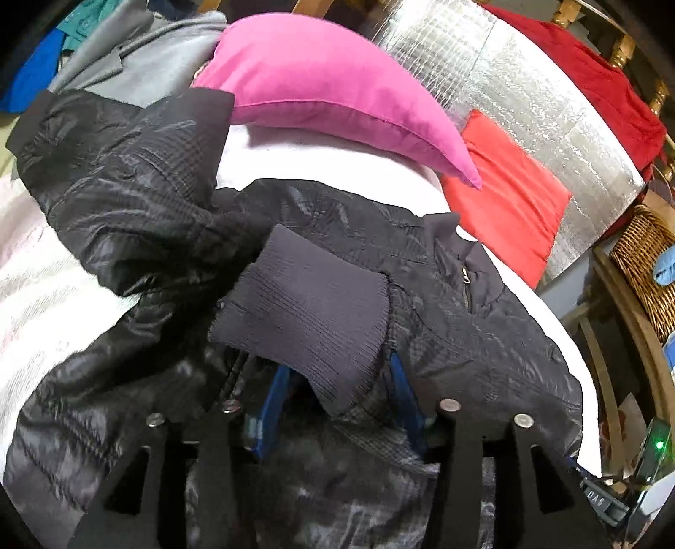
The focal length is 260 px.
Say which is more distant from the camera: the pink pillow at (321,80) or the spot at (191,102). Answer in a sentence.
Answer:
I think the pink pillow at (321,80).
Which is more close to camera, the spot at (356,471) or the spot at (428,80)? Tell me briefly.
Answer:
Closer: the spot at (356,471)
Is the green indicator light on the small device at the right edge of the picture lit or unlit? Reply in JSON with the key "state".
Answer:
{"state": "lit"}
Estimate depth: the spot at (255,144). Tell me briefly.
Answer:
Approximately 0.278 metres.
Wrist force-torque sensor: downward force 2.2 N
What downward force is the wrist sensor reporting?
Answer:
The wrist sensor reports a downward force of 2.2 N.
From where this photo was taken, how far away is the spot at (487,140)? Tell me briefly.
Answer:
Around 0.520 metres.
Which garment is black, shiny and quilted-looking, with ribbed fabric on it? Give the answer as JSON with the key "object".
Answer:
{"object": "jacket"}
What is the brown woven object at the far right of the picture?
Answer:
A wicker basket
